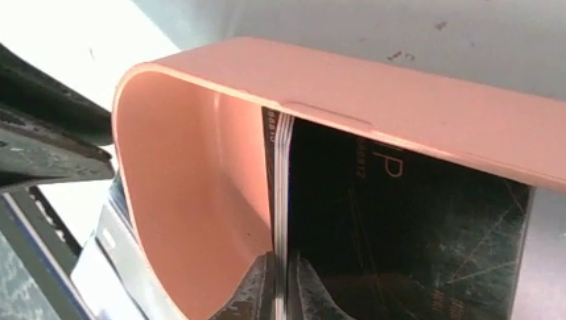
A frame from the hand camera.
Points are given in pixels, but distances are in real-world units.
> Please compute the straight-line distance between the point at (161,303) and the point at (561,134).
About 24.4 cm
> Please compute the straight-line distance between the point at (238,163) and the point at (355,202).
About 5.9 cm
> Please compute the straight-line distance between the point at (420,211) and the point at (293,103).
About 5.4 cm
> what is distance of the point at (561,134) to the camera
About 10.4 cm
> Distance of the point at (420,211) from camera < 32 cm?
Yes
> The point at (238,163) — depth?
About 21.4 cm
